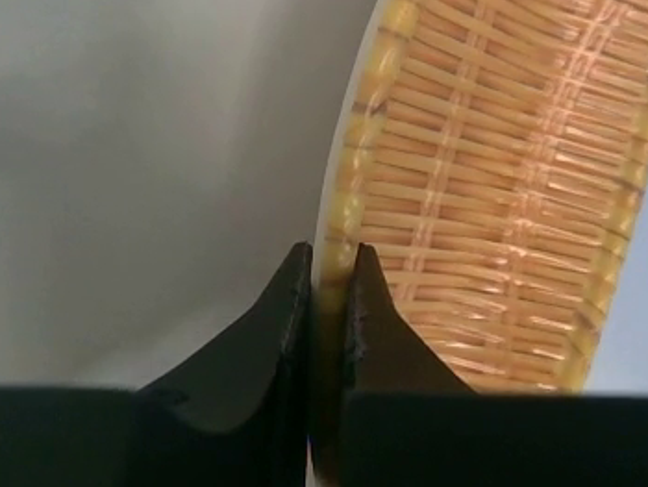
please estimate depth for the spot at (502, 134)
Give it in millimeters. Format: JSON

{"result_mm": 171}

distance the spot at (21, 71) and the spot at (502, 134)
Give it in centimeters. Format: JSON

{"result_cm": 10.6}

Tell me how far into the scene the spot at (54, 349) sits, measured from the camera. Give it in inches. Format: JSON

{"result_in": 5.5}

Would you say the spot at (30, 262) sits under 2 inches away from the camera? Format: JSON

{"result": false}

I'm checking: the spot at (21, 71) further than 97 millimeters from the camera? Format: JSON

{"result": true}

